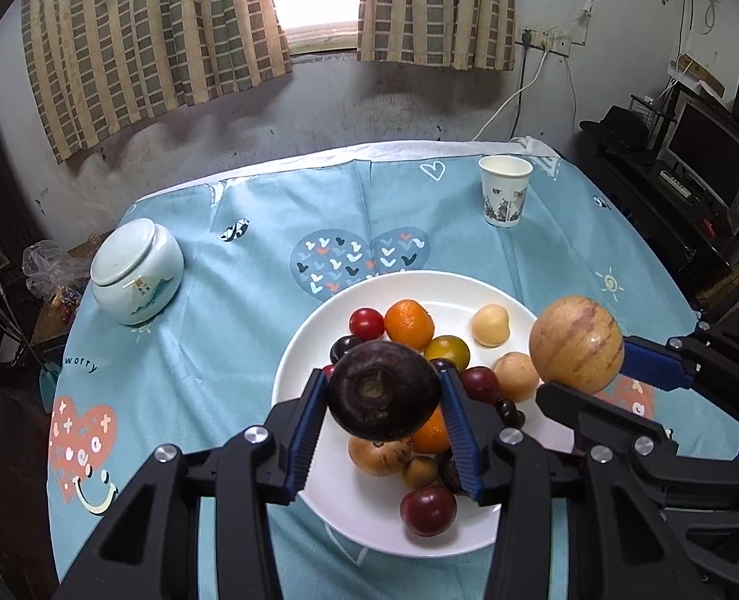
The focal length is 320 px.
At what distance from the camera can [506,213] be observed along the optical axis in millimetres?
371

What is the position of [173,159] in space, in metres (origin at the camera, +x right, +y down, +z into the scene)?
(-0.665, -0.467, 0.828)

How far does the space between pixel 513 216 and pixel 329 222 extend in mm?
245

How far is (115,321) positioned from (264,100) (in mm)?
776

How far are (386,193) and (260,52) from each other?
600mm

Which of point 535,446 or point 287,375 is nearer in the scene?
point 535,446

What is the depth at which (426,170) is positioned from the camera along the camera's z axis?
1.526 ft

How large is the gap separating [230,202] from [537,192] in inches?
19.12

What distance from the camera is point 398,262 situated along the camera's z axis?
360mm

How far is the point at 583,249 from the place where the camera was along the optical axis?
1.155ft

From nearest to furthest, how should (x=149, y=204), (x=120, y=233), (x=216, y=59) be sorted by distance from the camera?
(x=120, y=233) < (x=149, y=204) < (x=216, y=59)

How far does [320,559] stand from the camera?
0.180m

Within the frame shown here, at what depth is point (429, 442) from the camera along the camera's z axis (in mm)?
206

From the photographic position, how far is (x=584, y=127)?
0.841 m

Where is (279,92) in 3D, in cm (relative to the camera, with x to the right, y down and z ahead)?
(-27.6, -61.6, 76.3)

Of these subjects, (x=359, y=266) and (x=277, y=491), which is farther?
(x=359, y=266)

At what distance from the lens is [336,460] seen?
22.6cm

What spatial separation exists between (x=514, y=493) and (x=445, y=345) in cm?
19.8

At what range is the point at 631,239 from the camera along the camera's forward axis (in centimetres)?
35.1

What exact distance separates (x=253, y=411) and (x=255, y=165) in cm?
43.3

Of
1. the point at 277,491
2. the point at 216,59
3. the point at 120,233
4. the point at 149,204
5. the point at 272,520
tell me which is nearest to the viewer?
the point at 277,491

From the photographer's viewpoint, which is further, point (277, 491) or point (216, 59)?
point (216, 59)

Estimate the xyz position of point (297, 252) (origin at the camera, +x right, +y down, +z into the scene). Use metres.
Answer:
(-0.088, -0.058, 0.376)
